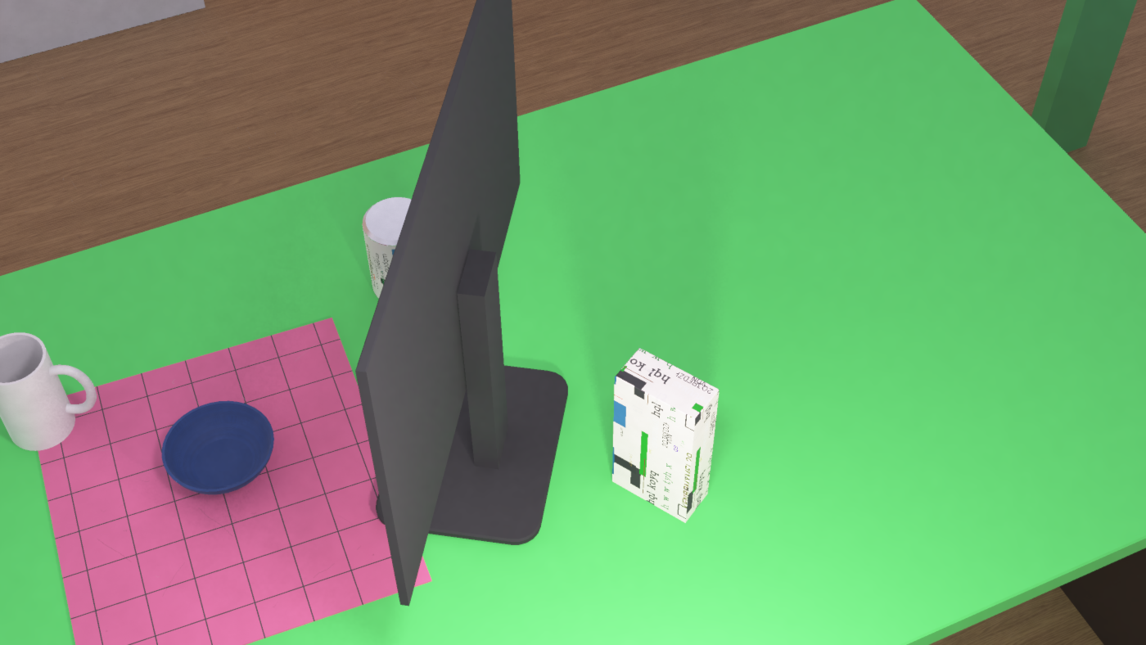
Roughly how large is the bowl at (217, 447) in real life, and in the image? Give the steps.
Real span ≈ 11.3 cm
Edges: (168, 472), (269, 422)
Span in pixels = √((269 - 168)² + (472 - 422)²) = 113 px
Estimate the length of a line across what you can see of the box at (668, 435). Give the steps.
Real span ≈ 10.0 cm
Edges: (613, 429), (713, 441)
Span in pixels = √((713 - 613)² + (441 - 429)²) = 101 px
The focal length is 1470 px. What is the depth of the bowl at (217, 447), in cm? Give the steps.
Distance from the camera = focal length · real span / span in pixels = 1470 · 11.3 / 113 = 147.0 cm
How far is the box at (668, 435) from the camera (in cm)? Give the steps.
Distance from the camera = focal length · real span / span in pixels = 1470 · 10.0 / 101 = 145.5 cm
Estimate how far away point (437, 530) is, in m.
1.48
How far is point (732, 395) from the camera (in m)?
1.60
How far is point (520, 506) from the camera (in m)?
1.49
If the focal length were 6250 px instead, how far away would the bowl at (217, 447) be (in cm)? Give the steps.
Distance from the camera = focal length · real span / span in pixels = 6250 · 11.3 / 113 = 625.0 cm
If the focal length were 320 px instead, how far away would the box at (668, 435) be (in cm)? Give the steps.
Distance from the camera = focal length · real span / span in pixels = 320 · 10.0 / 101 = 31.7 cm
